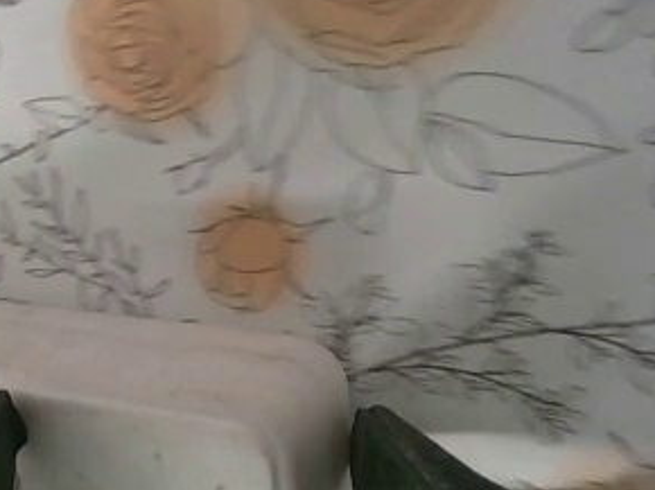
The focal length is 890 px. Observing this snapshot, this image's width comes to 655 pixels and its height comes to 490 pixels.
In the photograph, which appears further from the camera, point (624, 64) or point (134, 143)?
point (134, 143)

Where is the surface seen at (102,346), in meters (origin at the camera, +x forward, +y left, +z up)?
(0.151, 0.039, -0.018)

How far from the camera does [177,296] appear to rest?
0.525 ft

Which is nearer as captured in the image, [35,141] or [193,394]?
[193,394]

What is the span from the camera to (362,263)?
0.145m

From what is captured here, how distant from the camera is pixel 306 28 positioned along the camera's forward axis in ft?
0.439

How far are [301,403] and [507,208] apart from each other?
4.1cm

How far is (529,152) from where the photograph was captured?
0.130m

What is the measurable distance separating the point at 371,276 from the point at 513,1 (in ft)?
0.151

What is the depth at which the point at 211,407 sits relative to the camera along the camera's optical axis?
13.0 cm

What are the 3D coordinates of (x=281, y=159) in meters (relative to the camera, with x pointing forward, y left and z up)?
(0.143, 0.008, 0.014)

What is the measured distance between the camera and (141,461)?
0.443 feet

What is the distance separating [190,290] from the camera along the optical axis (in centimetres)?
15.8

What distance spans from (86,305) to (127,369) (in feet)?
0.103

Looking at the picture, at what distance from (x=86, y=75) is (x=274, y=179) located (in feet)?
0.124

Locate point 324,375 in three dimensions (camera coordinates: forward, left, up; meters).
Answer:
(0.144, 0.001, -0.021)

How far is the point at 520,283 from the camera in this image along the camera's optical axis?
13.7 cm

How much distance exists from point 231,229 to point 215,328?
0.019m

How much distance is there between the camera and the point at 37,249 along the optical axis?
0.550 ft

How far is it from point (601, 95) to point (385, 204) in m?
0.034

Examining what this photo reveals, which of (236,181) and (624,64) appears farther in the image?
(236,181)
